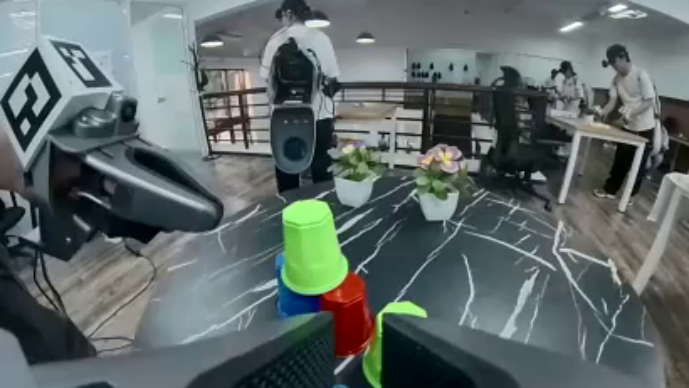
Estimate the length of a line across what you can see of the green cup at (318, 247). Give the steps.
True size ≈ 5.4 cm
Endpoints: (284, 247), (340, 247)
Size in the image = 340 - 284 = 56 px
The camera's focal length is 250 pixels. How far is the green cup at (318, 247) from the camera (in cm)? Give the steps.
Distance from the camera = focal length × true size / size in the image = 250 × 5.4 / 56 = 24.1 cm
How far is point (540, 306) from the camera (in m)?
0.293
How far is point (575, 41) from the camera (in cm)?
347.5
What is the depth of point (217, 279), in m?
0.358
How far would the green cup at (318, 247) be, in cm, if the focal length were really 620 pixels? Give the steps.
Distance from the camera = focal length × true size / size in the image = 620 × 5.4 / 56 = 59.8 cm
